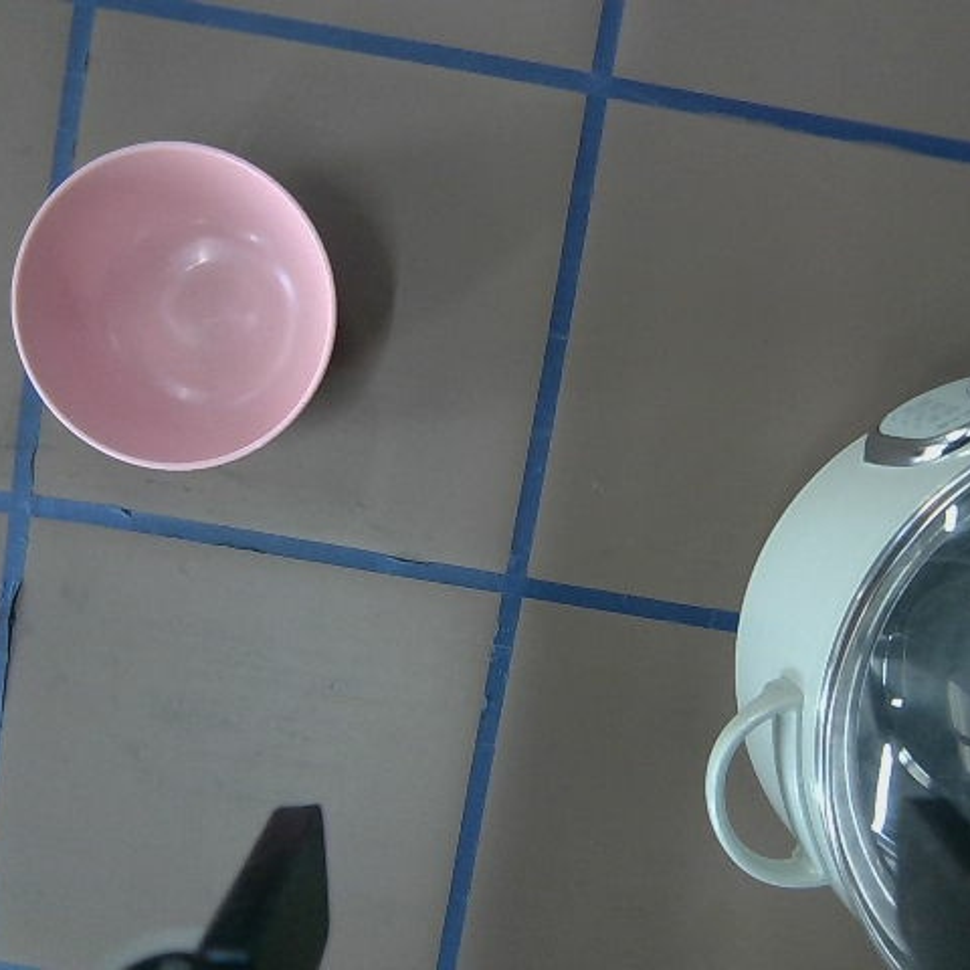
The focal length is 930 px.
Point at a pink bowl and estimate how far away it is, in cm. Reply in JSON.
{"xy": [176, 302], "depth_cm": 43.2}
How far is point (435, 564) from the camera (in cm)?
45.4
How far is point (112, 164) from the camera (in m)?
0.384
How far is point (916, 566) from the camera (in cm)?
32.4
